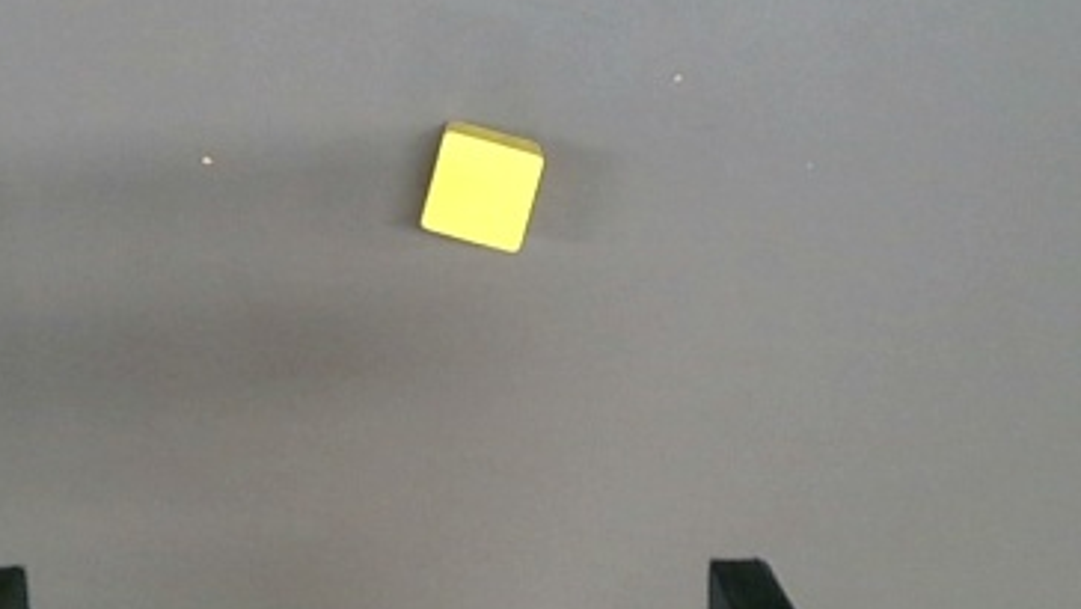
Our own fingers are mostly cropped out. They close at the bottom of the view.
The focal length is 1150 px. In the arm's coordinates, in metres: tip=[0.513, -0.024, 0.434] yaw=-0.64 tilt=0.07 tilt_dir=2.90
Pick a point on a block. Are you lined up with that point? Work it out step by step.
Block: at (482, 191)
Going straight down, the gripper lands at: (465, 171)
Gap right in the picture: about 0.009 m
Gap up in the picture: about -0.010 m
Picture right, in the arm's axes = (cos(yaw), sin(yaw)) = (cos(-0.64), sin(-0.64)) = (0.802, -0.597)
Picture up, in the arm's axes = (-sin(yaw), cos(yaw)) = (0.597, 0.802)
Move = gap right * picture right + gap up * picture up = 0.009 * (0.802, -0.597) + (-0.010) * (0.597, 0.802) = (0.001, -0.013) m
Goal = tip + move = (0.513, -0.024) + (0.001, -0.013) = (0.514, -0.037) m
Distance to move = sqrt(0.001^2 + (-0.013)^2) = 0.013 m
Lined up (within 0.02 m)? 0.013 < 0.02, so yes
